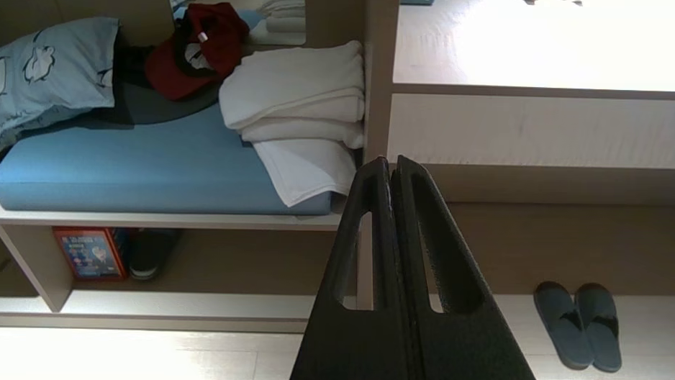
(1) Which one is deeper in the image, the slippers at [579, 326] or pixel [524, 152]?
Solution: The slippers at [579, 326].
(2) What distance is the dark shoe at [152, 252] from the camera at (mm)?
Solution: ~1296 mm.
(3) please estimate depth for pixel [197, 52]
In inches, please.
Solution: ~46.2 in.
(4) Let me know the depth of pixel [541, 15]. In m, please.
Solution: ~0.986 m.
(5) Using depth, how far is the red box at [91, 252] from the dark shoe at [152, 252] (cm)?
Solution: ~15.1 cm.
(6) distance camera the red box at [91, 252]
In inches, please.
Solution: ~48.4 in.
